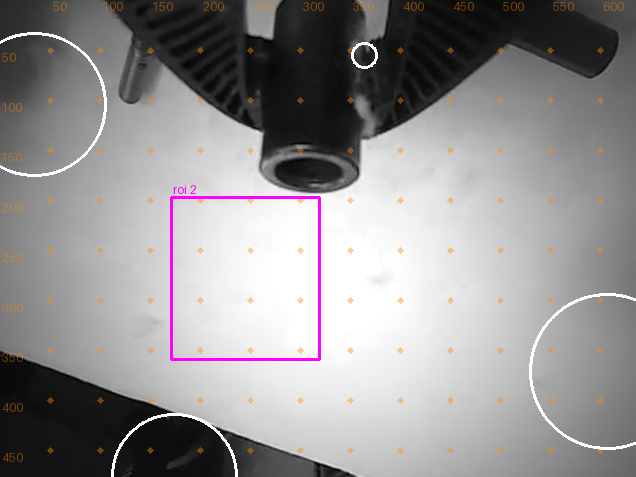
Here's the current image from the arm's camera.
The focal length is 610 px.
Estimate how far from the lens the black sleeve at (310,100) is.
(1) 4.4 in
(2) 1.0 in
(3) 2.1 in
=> (1)
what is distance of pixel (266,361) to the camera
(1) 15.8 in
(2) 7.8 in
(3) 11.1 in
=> (1)
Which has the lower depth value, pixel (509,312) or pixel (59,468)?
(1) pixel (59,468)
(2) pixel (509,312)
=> (2)
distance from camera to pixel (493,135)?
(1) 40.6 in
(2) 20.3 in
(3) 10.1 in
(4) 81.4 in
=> (3)
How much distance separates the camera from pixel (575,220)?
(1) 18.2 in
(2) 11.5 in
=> (2)
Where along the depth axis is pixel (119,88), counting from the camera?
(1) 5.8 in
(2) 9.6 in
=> (2)
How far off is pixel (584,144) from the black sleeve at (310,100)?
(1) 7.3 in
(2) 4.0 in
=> (1)
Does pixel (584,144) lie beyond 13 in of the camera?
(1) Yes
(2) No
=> (2)
